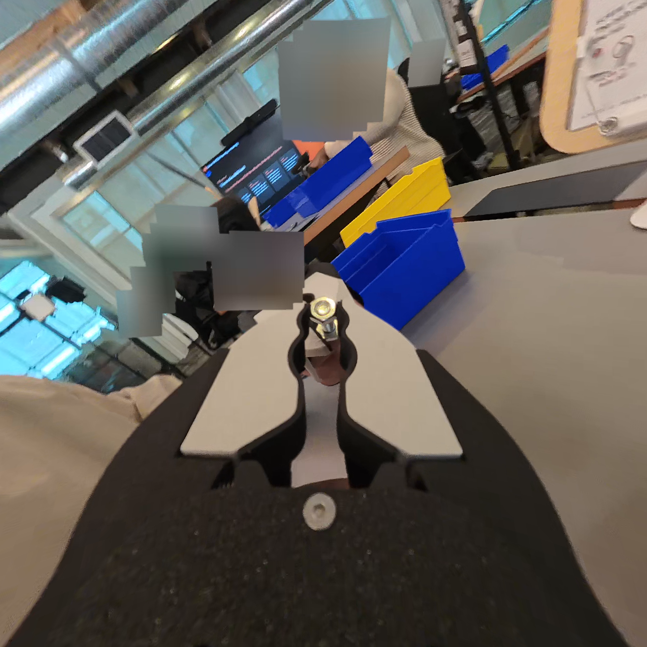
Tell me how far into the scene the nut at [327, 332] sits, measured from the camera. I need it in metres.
0.157 m
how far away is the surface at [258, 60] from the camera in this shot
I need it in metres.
4.203 m
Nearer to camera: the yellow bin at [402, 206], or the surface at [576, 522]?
the surface at [576, 522]
